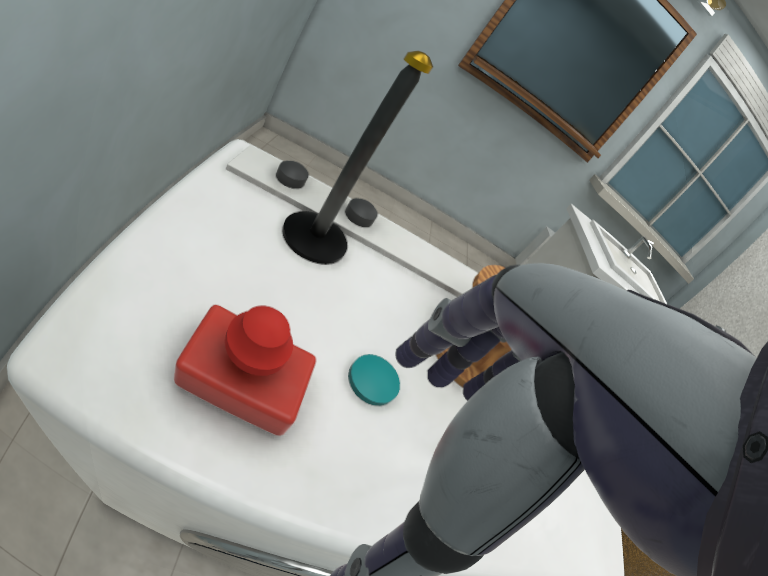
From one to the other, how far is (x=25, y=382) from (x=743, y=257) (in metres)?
3.154

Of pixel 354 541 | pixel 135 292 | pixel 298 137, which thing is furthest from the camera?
pixel 298 137

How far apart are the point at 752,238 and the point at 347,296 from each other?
3.257 metres

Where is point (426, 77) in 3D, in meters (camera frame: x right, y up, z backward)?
(0.248, 1.227, -2.060)

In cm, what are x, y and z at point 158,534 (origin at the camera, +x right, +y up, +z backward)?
(-63.1, -68.9, -82.2)

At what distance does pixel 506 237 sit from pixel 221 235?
7.977ft

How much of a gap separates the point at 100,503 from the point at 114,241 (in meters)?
0.875

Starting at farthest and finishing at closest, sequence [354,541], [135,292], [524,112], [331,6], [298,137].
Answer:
[298,137] > [524,112] > [331,6] > [135,292] > [354,541]

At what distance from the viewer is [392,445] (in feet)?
1.465

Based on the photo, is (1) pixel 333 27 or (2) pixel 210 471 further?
(1) pixel 333 27

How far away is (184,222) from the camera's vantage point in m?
0.496

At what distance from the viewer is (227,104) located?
65.76 inches

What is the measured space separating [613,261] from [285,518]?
162.4cm

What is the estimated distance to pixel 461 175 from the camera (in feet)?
7.988

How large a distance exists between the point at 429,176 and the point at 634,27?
5.320 feet

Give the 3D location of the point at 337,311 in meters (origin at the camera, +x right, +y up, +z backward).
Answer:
(-0.064, -0.032, -0.541)

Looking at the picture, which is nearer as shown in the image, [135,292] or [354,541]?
[354,541]

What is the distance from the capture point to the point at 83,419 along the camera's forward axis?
0.285 metres

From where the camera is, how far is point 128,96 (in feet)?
2.926

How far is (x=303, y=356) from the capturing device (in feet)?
1.334

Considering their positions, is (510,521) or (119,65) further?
(119,65)

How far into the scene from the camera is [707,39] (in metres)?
1.451

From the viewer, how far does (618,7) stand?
1.495 m
